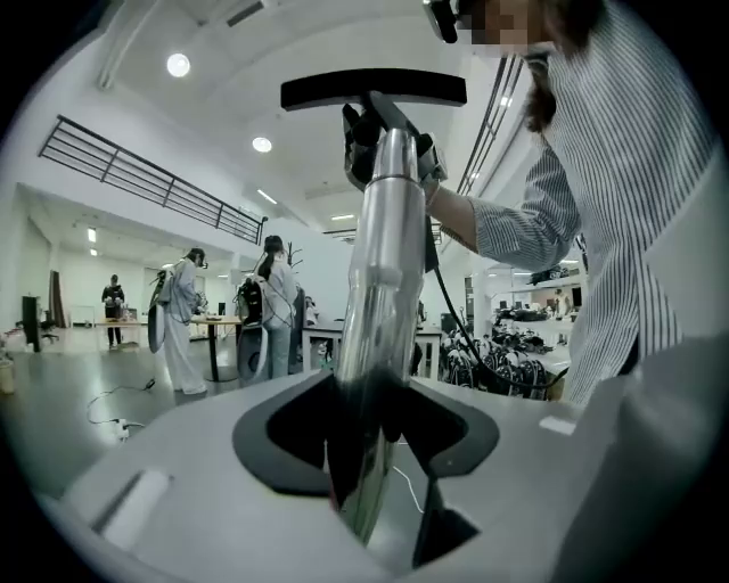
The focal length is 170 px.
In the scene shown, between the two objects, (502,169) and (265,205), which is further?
(265,205)

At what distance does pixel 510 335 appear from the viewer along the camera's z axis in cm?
214.7

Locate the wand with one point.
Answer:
(374, 284)

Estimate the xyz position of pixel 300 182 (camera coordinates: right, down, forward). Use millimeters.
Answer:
(-2507, -4177, 5912)

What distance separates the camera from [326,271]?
4345 millimetres

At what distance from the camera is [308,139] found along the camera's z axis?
395.5 centimetres

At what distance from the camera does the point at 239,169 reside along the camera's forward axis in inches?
164.98

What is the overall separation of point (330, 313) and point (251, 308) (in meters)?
2.953

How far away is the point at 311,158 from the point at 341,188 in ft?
6.428

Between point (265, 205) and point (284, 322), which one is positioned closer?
point (284, 322)

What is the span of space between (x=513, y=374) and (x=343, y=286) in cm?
369.5

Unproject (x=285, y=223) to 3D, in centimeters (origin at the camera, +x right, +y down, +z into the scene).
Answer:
(-238.8, -197.5, 478.0)

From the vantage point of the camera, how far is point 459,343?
6.968 feet

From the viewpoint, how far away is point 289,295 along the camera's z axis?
1.466 meters

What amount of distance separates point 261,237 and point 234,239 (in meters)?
1.019

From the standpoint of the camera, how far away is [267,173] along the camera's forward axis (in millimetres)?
4859

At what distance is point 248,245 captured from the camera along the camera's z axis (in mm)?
4716

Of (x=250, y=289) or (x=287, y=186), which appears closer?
(x=250, y=289)
